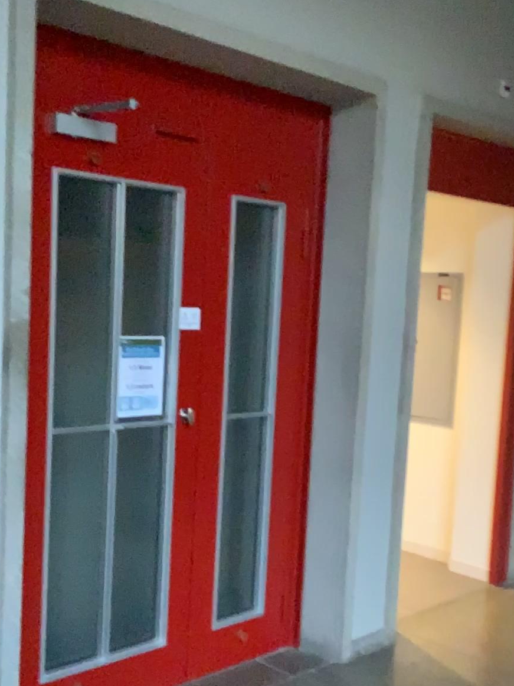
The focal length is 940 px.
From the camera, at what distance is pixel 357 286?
401 cm

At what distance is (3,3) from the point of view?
2.70 m

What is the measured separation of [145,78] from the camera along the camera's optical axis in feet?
11.0

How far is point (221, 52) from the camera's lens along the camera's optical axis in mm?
3279

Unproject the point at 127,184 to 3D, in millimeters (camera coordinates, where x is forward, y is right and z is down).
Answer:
(3311, -447, -546)

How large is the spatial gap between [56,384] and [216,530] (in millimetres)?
1013

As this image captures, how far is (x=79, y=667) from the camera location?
10.9ft

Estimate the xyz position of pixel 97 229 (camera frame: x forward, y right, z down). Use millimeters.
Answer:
(3238, -542, -384)

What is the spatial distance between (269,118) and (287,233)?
466 millimetres

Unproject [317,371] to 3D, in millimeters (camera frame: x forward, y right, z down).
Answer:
(4014, 262, 121)

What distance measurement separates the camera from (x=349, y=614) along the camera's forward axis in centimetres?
410

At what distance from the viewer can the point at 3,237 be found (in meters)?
2.75

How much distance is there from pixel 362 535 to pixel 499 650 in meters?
0.90

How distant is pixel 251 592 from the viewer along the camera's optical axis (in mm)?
3978

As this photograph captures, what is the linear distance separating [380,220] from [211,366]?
965 millimetres

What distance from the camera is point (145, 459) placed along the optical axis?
3464 mm
